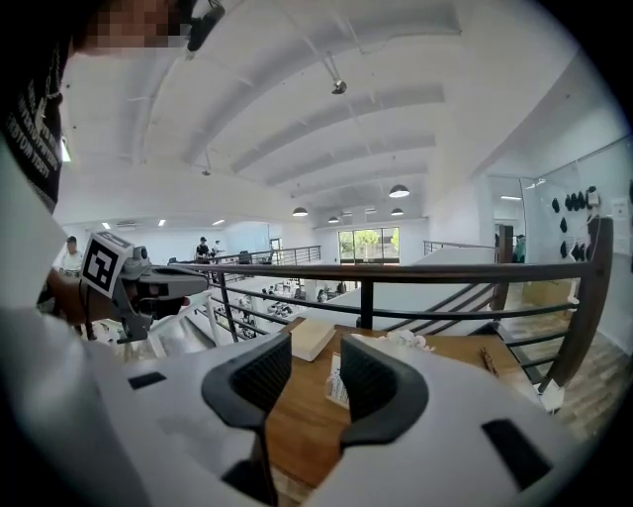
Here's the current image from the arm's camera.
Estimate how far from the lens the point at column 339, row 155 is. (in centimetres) 383 centimetres.
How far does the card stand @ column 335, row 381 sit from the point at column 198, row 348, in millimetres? 2046 millimetres.
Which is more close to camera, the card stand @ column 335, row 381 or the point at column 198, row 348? The card stand @ column 335, row 381.
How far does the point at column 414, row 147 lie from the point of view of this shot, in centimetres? 290 centimetres.
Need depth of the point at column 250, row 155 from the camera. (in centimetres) 342 centimetres.
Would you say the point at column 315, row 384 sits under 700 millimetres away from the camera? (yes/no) Yes.
